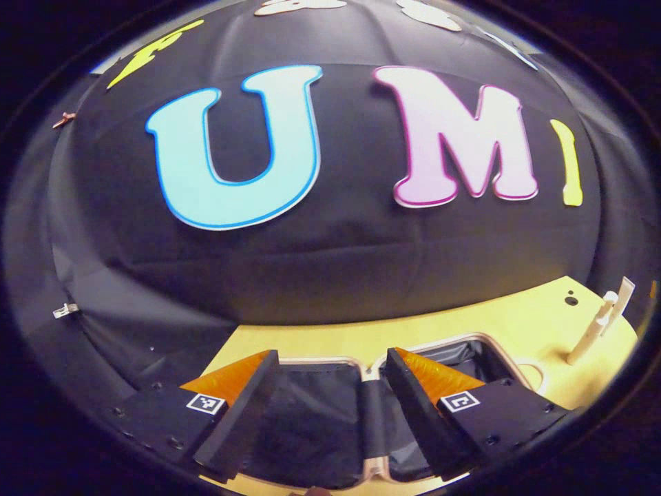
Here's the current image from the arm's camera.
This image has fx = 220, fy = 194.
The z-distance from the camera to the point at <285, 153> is 0.304 meters.
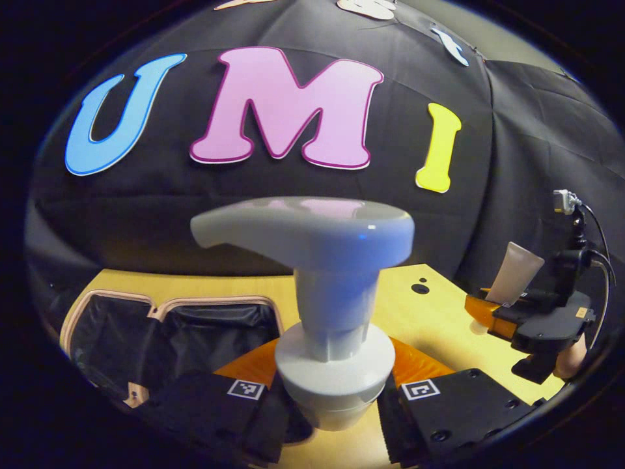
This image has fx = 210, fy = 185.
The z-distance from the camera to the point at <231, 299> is 0.355 meters.
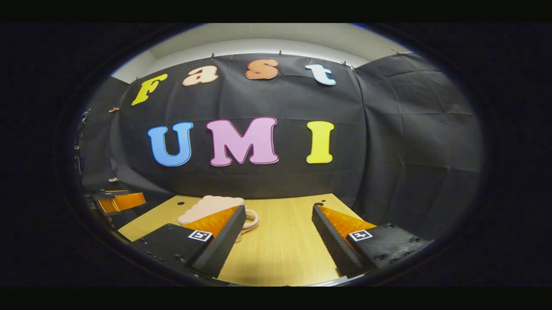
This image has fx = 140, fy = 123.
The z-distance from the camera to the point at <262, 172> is 0.760 meters.
